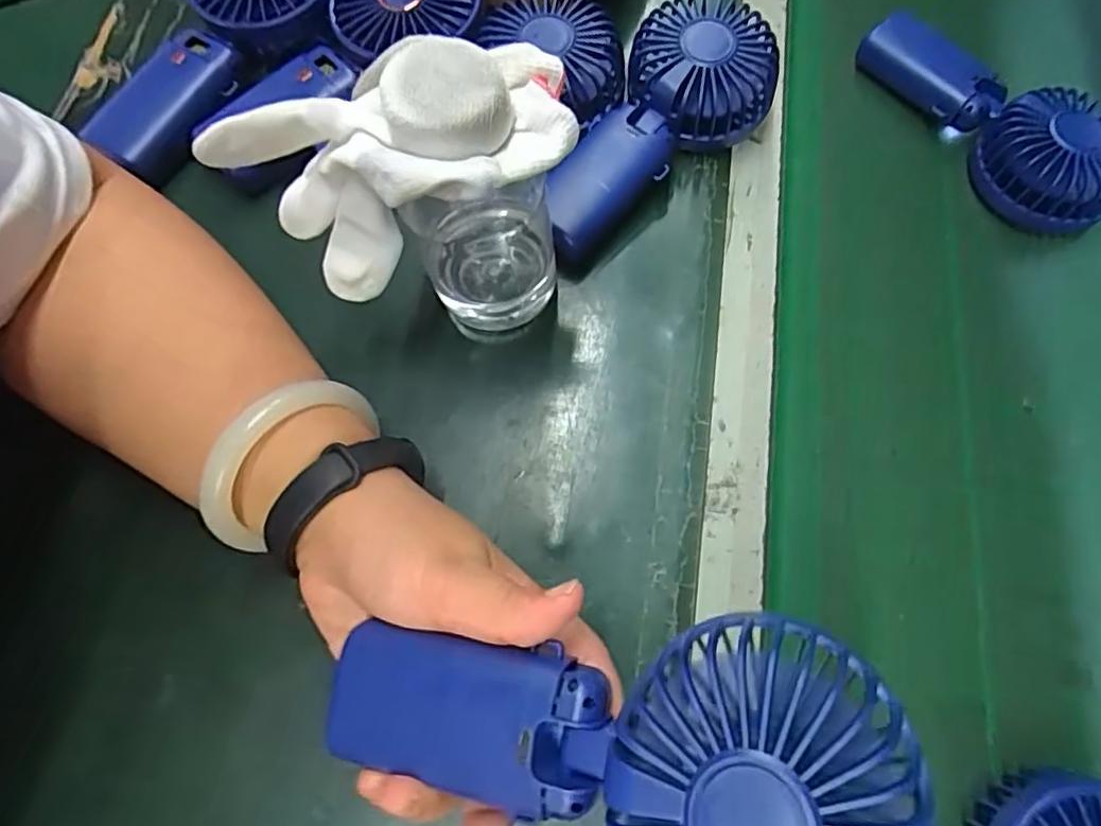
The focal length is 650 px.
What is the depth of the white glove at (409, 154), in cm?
26.2
